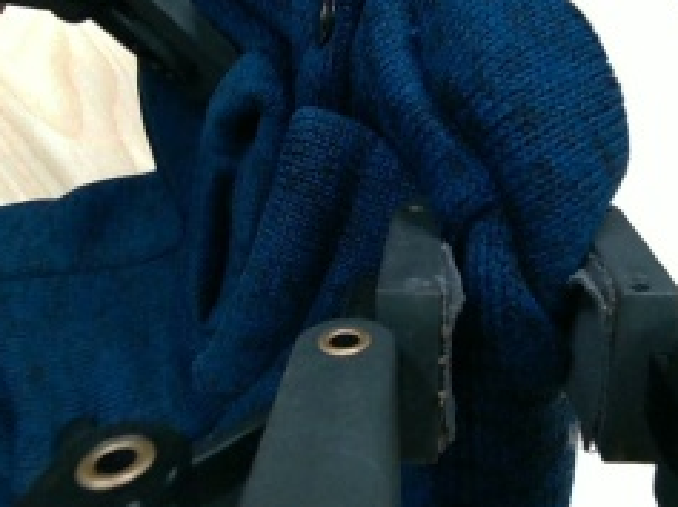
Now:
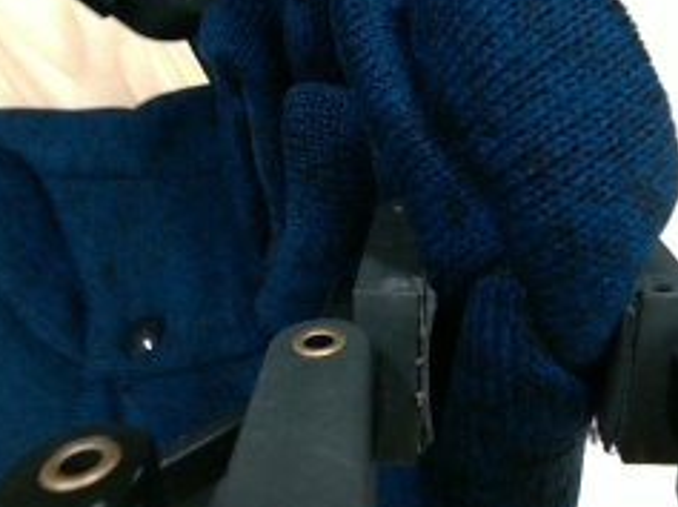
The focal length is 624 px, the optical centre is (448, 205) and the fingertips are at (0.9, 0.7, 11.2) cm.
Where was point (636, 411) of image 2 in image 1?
[615, 409]
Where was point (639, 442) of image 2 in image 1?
[618, 440]
